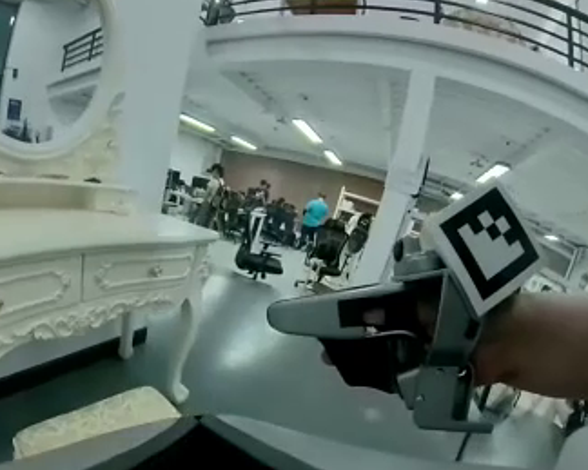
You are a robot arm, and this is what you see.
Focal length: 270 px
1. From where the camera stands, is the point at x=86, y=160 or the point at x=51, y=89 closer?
The point at x=51, y=89.
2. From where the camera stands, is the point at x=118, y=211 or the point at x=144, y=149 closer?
The point at x=118, y=211.
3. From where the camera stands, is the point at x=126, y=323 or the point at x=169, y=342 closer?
The point at x=126, y=323.
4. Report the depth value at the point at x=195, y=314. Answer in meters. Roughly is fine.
0.84 metres.
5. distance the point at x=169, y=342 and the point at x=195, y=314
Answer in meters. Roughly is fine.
0.60 metres.
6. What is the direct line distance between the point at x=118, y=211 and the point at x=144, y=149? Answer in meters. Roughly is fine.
0.29 metres.
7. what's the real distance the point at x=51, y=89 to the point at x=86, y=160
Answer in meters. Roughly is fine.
0.24 metres.
